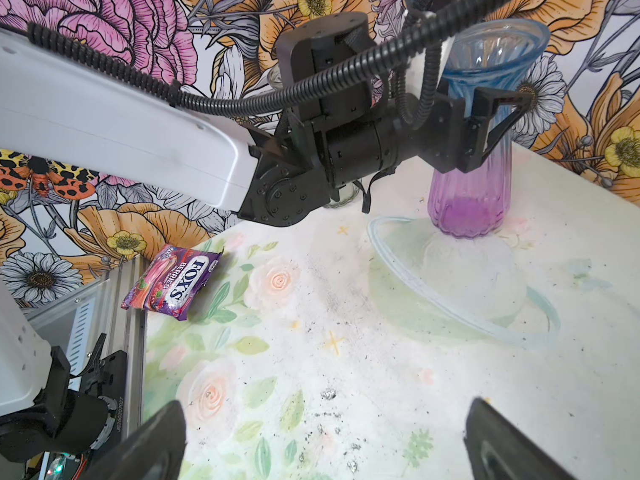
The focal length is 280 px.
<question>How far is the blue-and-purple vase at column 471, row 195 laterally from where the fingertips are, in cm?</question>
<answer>18.8 cm to the right</answer>
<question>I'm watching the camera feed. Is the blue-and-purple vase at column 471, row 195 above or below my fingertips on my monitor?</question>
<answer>above</answer>
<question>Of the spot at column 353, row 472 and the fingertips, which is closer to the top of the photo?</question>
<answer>the fingertips</answer>
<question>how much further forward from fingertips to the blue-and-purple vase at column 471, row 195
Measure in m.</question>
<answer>0.284 m</answer>
